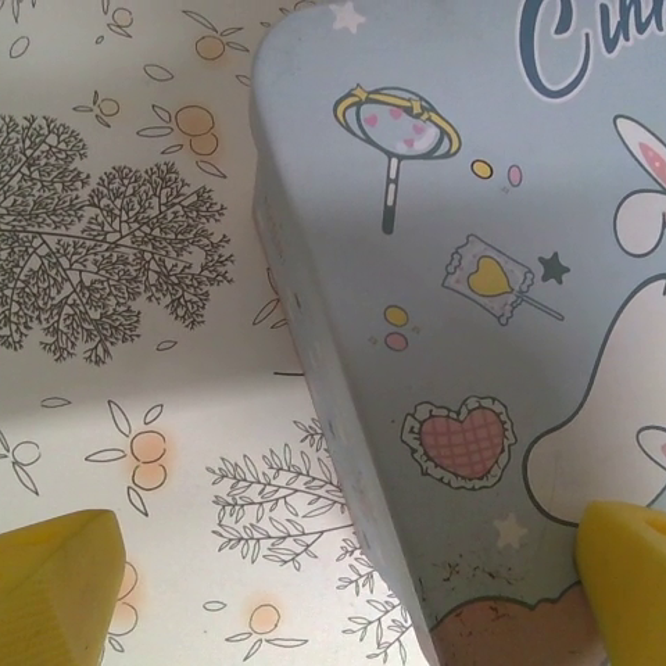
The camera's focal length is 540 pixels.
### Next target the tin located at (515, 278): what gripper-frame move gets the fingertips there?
The displacement from the fingertips to the tin located at (515, 278) in the end-effector frame is 2.9 cm to the right, 3.9 cm up and 2.0 cm forward.

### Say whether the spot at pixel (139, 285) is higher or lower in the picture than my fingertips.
In the picture, the spot at pixel (139, 285) appears higher than the fingertips.

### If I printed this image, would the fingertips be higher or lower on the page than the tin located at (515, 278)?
The fingertips are lower in the image.

